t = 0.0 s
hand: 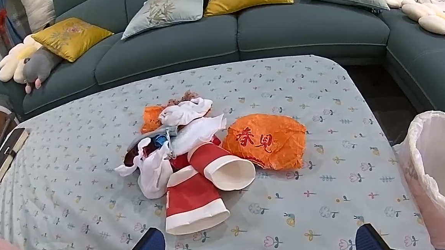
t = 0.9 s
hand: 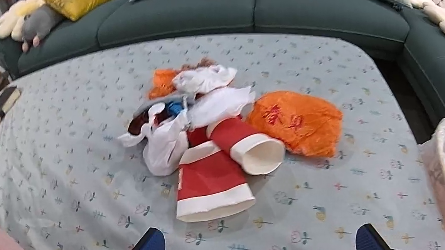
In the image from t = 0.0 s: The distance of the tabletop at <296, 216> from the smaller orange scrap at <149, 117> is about 343 millimetres.
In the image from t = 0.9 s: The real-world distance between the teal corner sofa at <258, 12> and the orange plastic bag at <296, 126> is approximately 713 millimetres.
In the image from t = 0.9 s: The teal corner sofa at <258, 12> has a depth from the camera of 808 millimetres.
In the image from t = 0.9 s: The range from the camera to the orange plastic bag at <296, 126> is 331 millimetres.
